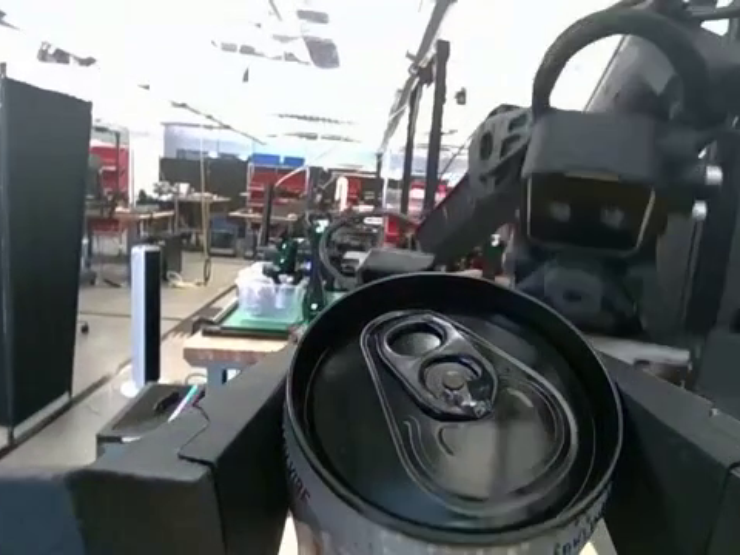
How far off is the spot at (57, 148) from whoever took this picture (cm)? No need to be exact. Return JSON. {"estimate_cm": 271}
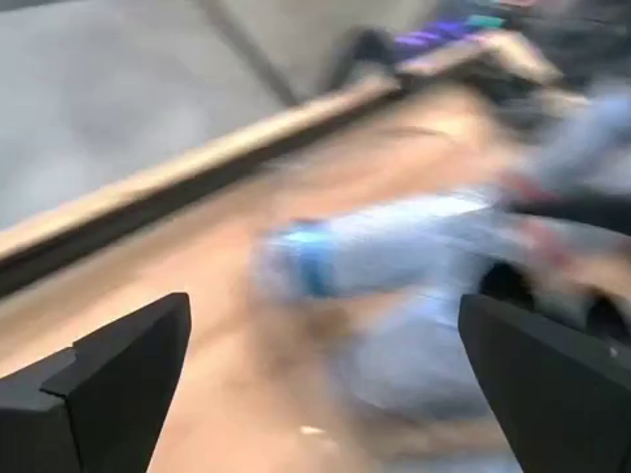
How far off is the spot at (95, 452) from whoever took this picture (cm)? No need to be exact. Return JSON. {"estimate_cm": 6}
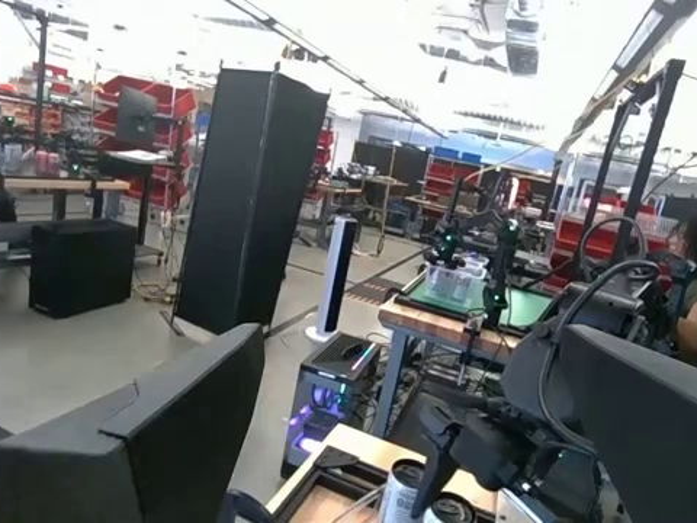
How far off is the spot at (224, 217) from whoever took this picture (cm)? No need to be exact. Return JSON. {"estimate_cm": 304}
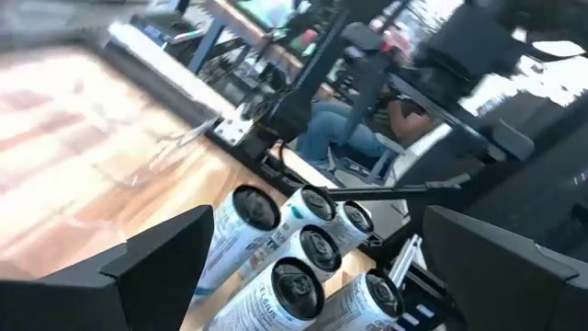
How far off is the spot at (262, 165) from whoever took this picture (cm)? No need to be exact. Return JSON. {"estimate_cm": 60}
